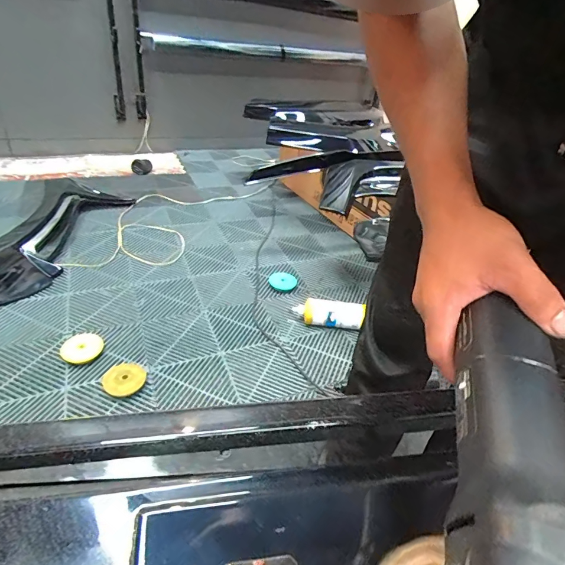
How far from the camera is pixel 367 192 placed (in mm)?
1175

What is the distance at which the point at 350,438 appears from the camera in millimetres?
338

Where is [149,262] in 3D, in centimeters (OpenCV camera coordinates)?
(-47.6, -7.1, 137.6)

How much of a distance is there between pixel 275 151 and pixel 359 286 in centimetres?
125.2

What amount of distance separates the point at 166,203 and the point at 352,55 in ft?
5.443

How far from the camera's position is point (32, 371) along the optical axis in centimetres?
97.6

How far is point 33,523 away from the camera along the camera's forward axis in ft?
0.878

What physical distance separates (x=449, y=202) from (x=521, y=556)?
22.3 centimetres

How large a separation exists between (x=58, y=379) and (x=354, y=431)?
880 millimetres

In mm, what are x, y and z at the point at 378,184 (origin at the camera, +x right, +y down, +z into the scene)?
(293, -300, 1169)

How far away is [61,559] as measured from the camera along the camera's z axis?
0.834ft

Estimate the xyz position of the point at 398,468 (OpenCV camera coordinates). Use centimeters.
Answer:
(9.5, 15.2, 31.2)

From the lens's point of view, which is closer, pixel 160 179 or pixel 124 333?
pixel 124 333

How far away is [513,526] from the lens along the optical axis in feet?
0.556

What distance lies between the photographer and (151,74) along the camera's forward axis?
1.846m

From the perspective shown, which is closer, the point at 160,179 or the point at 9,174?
the point at 160,179

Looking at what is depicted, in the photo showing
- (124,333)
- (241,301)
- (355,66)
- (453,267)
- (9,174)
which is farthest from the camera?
(355,66)

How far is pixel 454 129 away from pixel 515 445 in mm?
244

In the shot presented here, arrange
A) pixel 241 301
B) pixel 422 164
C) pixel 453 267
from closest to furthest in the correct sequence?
1. pixel 453 267
2. pixel 422 164
3. pixel 241 301

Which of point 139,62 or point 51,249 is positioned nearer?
point 51,249

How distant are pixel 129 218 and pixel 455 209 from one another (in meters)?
1.515

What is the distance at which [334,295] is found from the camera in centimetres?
133.4

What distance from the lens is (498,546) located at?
0.556 feet
